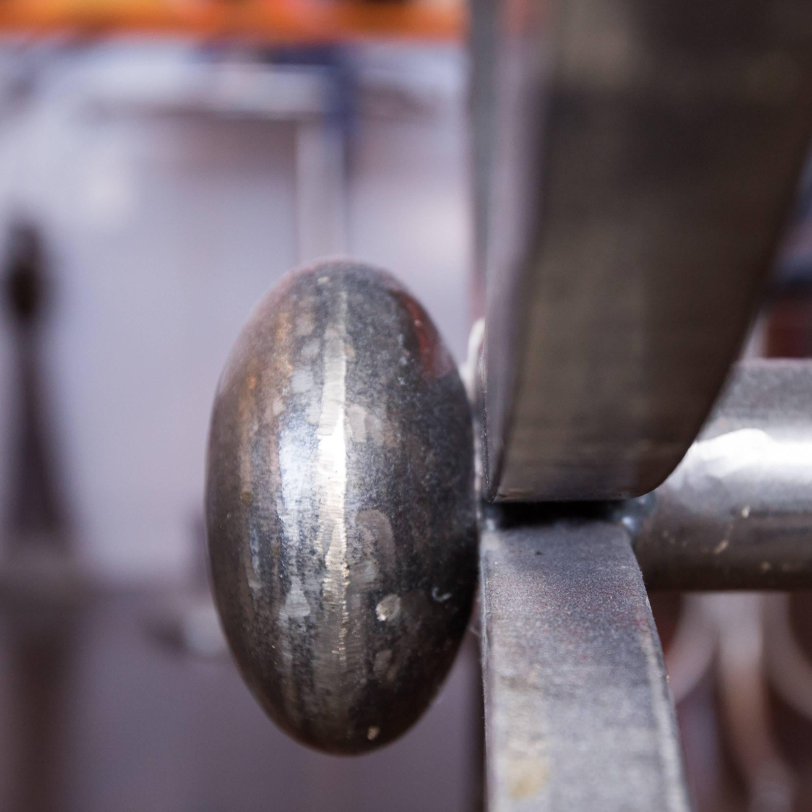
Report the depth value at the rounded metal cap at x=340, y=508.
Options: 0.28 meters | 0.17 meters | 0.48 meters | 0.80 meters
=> 0.17 meters
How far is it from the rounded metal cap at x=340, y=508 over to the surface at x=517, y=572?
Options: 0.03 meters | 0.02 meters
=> 0.02 meters
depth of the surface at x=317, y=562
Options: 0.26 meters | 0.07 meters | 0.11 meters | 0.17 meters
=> 0.17 meters
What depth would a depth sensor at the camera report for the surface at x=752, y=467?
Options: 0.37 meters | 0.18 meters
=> 0.18 meters
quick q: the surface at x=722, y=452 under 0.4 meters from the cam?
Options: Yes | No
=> Yes
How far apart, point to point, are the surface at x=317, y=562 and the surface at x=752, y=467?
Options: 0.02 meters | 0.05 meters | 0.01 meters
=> 0.05 meters
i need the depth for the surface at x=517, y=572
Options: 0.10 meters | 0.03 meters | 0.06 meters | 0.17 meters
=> 0.17 meters
